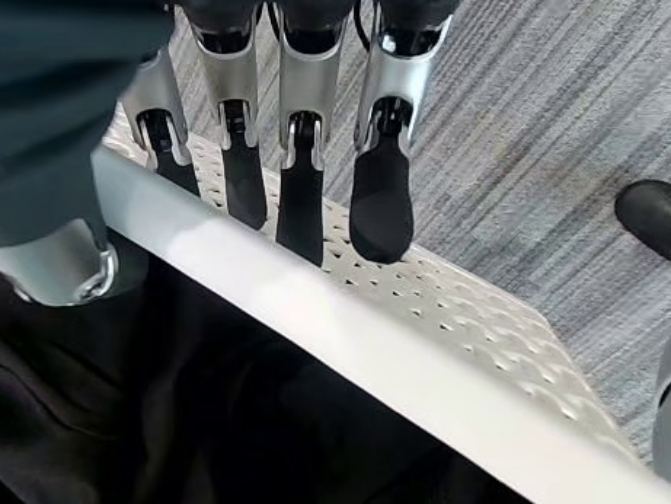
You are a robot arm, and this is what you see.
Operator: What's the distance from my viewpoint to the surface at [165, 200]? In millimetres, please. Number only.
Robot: 87
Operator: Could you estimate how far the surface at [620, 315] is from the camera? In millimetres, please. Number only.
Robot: 644
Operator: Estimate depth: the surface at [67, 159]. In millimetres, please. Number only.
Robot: 57
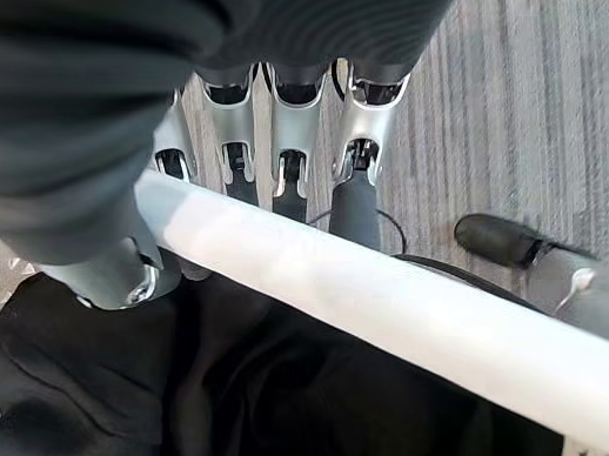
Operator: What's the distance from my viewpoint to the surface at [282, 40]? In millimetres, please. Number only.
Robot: 69
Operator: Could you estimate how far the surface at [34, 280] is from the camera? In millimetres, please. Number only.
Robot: 141
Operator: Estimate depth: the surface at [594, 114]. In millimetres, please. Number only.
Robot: 618
